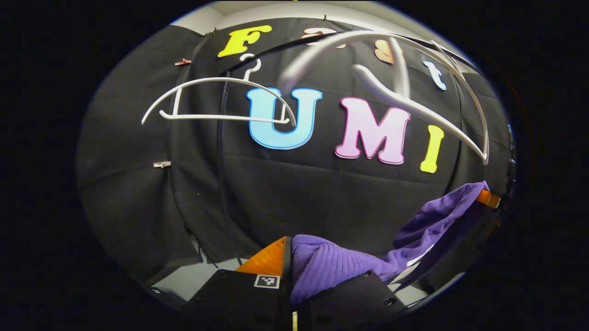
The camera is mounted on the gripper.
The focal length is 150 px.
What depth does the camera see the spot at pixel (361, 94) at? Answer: Somewhere near 51.7 cm.
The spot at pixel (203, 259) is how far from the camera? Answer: I'd say 77.8 cm.
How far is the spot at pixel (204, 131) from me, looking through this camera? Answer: 63.7 cm, roughly.
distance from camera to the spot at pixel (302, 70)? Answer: 51.8 cm or so.
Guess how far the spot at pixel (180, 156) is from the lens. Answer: That's 67.8 cm.
